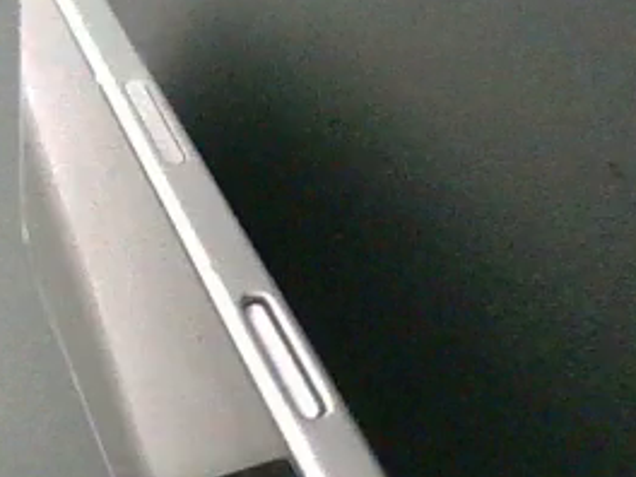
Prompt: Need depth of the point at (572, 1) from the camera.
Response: 10.8 centimetres or so.

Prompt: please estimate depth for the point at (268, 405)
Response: 8.9 centimetres from the camera.

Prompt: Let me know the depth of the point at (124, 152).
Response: Looks like 11.7 centimetres.

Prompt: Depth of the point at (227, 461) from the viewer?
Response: The point at (227, 461) sits about 10.6 centimetres away.

